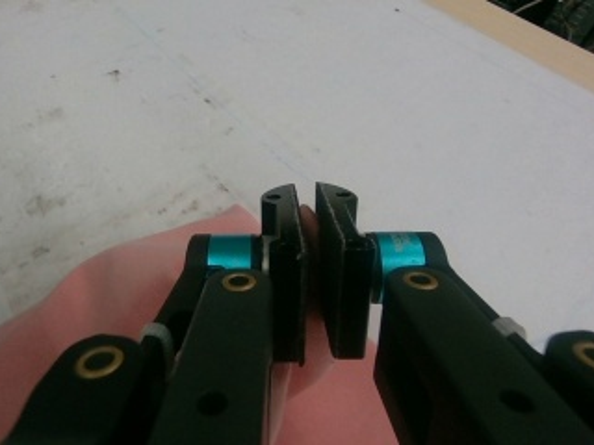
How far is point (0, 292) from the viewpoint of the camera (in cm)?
18.3

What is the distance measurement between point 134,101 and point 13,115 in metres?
0.079

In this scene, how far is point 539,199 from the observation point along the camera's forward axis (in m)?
0.234

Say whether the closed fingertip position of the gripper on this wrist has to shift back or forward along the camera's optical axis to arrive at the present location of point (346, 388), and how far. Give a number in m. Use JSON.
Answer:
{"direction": "forward", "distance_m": 0.058}

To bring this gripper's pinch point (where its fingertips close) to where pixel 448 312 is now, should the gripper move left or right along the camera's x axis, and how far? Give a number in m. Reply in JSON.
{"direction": "right", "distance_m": 0.024}

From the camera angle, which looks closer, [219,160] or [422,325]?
[422,325]

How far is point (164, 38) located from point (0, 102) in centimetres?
12.4

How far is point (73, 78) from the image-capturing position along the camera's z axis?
272 mm

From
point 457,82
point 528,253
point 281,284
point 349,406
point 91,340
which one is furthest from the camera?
point 457,82

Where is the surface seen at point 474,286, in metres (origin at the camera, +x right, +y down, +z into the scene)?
(0.085, 0.031, 0.202)

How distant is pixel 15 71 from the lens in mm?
273

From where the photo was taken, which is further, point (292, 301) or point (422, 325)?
point (292, 301)

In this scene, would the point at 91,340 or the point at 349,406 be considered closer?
the point at 91,340

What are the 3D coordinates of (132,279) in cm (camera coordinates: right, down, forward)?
(-7.5, 2.6, 17.9)

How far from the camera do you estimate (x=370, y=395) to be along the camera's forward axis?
0.557 ft

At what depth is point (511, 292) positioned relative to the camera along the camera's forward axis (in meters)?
0.202

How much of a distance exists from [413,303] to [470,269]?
0.153 meters

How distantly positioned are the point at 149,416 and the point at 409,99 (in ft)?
0.861

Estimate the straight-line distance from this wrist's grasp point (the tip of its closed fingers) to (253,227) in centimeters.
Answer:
9.8

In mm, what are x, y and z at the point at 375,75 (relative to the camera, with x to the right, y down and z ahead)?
(55, -103, 287)

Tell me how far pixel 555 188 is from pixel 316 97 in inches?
5.96

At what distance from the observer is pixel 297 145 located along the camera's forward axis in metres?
0.247

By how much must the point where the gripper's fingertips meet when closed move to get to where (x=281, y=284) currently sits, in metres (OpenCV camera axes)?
(-0.003, 0.007, -0.027)

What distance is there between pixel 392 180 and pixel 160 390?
19.6 cm

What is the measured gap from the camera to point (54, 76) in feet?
0.891

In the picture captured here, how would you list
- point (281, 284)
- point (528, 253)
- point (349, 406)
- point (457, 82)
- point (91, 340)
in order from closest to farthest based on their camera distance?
1. point (91, 340)
2. point (281, 284)
3. point (349, 406)
4. point (528, 253)
5. point (457, 82)

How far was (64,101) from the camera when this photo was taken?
0.259 metres
